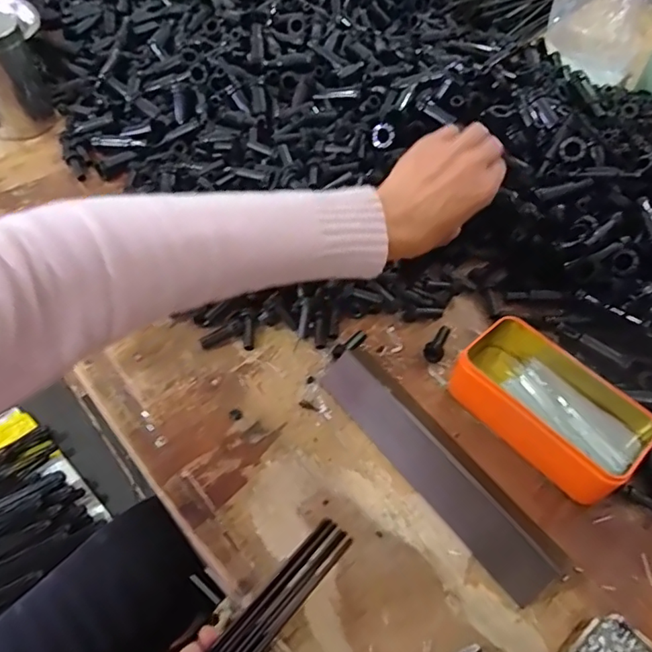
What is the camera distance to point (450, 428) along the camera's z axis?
430 millimetres

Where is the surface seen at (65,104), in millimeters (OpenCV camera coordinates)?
(-334, -284, 659)

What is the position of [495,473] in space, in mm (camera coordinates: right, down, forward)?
(132, 115, 407)

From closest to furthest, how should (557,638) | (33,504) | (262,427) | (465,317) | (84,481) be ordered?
(557,638) → (262,427) → (465,317) → (33,504) → (84,481)

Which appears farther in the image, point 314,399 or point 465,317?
point 465,317

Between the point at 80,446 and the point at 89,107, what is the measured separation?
0.781 meters

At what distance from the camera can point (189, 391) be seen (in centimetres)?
43.8

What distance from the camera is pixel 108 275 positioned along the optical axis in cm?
29.5

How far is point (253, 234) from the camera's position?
329mm

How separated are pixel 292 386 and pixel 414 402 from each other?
10.6 cm

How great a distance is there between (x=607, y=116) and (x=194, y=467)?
56.4 cm

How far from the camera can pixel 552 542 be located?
380 mm

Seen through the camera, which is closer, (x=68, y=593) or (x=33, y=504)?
(x=68, y=593)

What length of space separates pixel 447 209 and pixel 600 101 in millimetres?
341

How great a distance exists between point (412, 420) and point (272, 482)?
11.9 cm

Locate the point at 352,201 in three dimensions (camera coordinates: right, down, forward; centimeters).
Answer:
(1.9, -8.9, 36.9)

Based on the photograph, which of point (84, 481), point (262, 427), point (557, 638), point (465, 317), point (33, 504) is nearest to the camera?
point (557, 638)

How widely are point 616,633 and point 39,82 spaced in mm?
818

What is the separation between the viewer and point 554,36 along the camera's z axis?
2.363 feet

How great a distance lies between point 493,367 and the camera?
468 millimetres

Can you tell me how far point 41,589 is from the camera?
0.446 m

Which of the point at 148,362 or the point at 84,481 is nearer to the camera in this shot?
the point at 148,362

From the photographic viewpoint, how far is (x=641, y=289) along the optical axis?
0.452m
